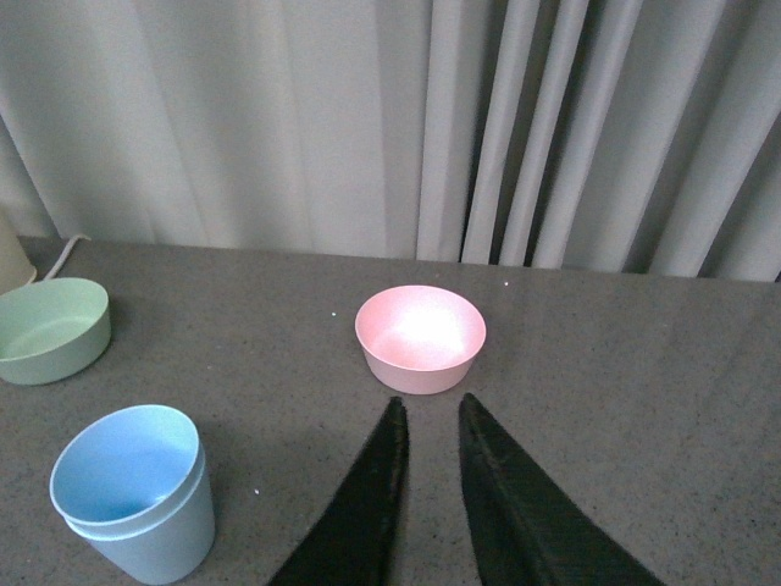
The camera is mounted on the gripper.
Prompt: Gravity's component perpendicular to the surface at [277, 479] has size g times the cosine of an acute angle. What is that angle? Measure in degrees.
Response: 0°

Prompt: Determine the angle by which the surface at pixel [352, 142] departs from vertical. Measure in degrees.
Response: 5°

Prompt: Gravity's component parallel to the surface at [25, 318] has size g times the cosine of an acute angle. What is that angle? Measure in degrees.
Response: 20°

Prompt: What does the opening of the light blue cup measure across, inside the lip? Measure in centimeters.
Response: 7.1 cm

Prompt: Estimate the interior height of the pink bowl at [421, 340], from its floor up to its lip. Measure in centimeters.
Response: 4.1 cm

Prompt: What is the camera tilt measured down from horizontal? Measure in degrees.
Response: 35°

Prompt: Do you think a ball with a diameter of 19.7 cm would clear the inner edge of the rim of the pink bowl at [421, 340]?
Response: No

